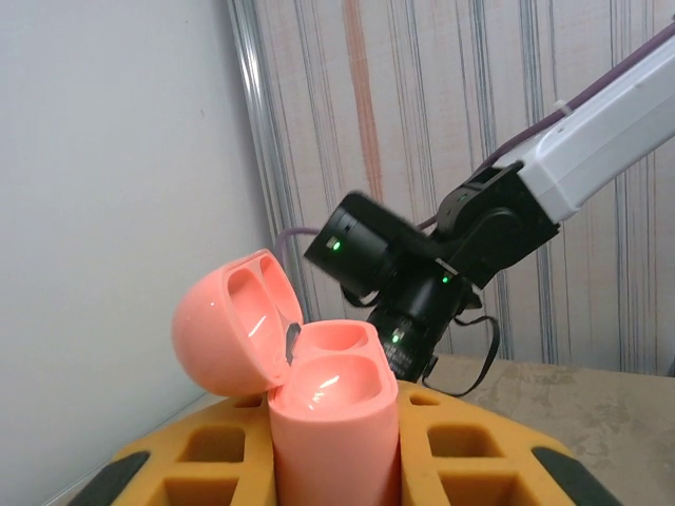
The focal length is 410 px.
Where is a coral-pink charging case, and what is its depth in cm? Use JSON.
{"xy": [233, 318], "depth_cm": 6.1}
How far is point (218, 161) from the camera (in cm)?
90.3
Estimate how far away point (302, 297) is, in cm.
100.5
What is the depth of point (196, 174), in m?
0.85
